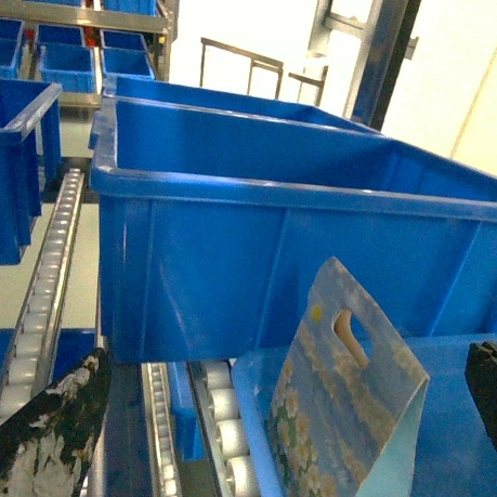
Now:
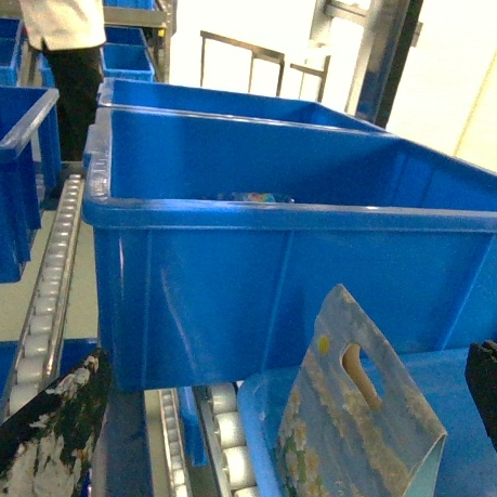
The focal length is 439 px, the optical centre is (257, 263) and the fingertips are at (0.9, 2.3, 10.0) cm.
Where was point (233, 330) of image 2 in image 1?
[229, 306]
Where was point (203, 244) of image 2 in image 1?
[204, 217]
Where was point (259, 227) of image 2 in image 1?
[257, 203]
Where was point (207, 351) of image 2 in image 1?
[203, 328]
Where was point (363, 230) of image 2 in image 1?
[356, 211]
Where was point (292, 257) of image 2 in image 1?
[288, 235]
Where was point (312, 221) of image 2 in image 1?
[308, 200]
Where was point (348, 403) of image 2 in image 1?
[338, 365]
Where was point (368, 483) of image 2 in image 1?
[356, 436]
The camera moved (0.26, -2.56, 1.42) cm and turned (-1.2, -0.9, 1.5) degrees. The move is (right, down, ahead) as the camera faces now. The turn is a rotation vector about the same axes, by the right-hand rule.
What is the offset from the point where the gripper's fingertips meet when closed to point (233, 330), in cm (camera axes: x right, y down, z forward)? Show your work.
Match in image 1: (229, 306)
Lens distortion: small
Without the rotation = (229, 306) rotated by (1.2, 0.9, -1.5) degrees = (237, 297)
Disparity in y = 297 − 330 = -33 px
Pixels from centre = 297 − 263 = 34 px
Depth = (focal length × move down − pixels from centre × move ahead) / disparity = (439 × (-2.56) − 34 × 1.42) / (-33) = (-1123.84 − 48.28) / (-33) = -1172.12 / (-33) = 35.5 cm
Right of the camera = (x − centre x) × depth / focal length = (233 − 257) × 35.5 / 439 = -1.9 cm
Down from the camera = (y − centre y) × depth / focal length = (330 − 263) × 35.5 / 439 = 5.4 cm
From the fingertips = (right, down, depth) − fingertips = (-1.9, 5.4, 35.5) − (0.9, 2.3, 10.0) = (-2.8, 3.1, 25.5) cm
Is that point where the fingertips would close? no
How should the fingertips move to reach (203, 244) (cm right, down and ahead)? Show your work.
Match in image 1: (204, 217)
Lens distortion: small
Without the rotation = (204, 217) rotated by (1.2, 0.9, -1.5) degrees = (210, 209)
Disparity in y = 209 − 244 = -35 px
Pixels from centre = 209 − 263 = -54 px
Depth = (focal length × move down − pixels from centre × move ahead) / disparity = (439 × (-2.56) − (-54) × 1.42) / (-35) = (-1123.84 − (-76.68)) / (-35) = -1047.16 / (-35) = 29.9 cm
Right of the camera = (x − centre x) × depth / focal length = (203 − 257) × 29.9 / 439 = -3.7 cm
Down from the camera = (y − centre y) × depth / focal length = (244 − 263) × 29.9 / 439 = -1.3 cm
From the fingertips = (right, down, depth) − fingertips = (-3.7, -1.3, 29.9) − (0.9, 2.3, 10.0) = (-4.6, -3.6, 19.9) cm
Is that point where the fingertips would close? no
